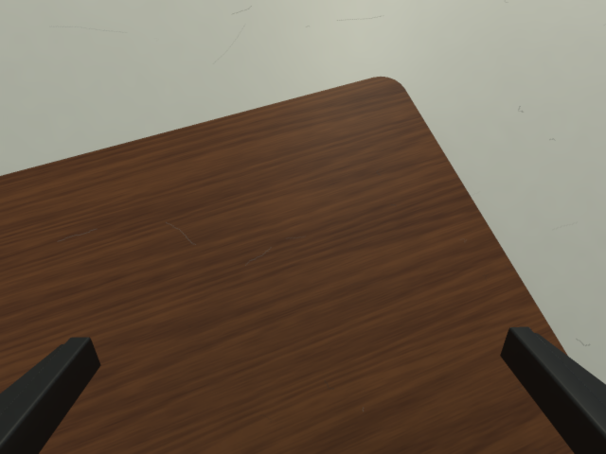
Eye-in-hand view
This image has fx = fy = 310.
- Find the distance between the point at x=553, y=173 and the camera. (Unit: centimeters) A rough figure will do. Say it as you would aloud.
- Nineteen centimetres.
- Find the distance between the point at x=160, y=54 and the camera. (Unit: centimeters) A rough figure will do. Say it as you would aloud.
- Twenty-one centimetres.
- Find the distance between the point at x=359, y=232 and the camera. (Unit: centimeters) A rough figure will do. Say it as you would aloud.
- Seventeen centimetres.
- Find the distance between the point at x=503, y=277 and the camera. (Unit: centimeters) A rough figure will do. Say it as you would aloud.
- Sixteen centimetres.
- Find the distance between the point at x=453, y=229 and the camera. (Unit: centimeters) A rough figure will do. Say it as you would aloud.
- Seventeen centimetres.
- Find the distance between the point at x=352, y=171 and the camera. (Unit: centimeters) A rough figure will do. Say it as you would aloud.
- Eighteen centimetres.
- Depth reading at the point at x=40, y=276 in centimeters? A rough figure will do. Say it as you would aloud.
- Sixteen centimetres.
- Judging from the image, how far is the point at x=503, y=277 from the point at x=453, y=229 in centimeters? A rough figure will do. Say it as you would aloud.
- Three centimetres.
